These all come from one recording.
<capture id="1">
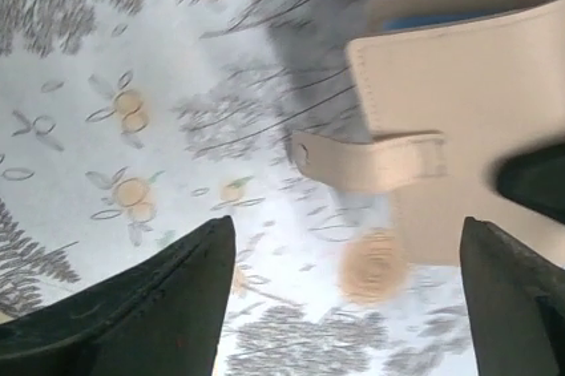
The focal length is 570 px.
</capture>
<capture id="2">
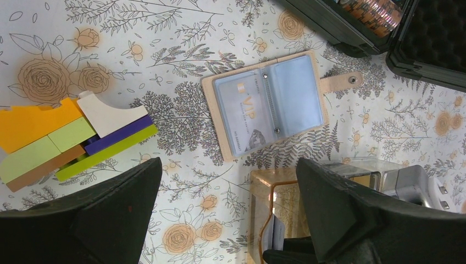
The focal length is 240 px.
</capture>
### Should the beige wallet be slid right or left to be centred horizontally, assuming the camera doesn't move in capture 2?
left

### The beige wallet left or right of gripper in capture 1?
right

